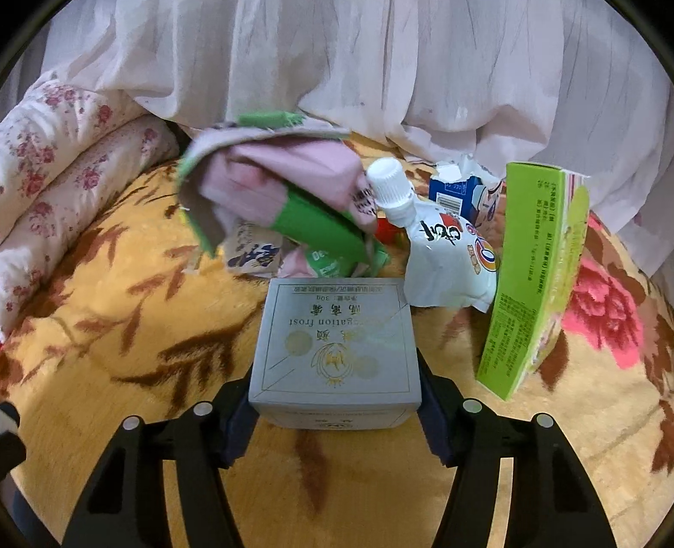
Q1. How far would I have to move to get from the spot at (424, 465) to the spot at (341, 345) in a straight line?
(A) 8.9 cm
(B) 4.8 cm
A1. (A) 8.9 cm

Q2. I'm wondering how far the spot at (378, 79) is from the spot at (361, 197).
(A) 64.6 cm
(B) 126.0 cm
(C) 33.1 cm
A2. (C) 33.1 cm

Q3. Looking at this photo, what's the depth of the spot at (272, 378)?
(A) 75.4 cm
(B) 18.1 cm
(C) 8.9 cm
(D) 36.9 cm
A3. (C) 8.9 cm

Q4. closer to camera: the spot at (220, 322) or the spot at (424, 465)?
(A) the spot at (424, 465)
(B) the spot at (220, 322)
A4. (A) the spot at (424, 465)

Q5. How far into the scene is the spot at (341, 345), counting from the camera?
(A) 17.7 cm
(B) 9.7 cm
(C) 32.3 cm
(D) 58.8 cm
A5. (B) 9.7 cm

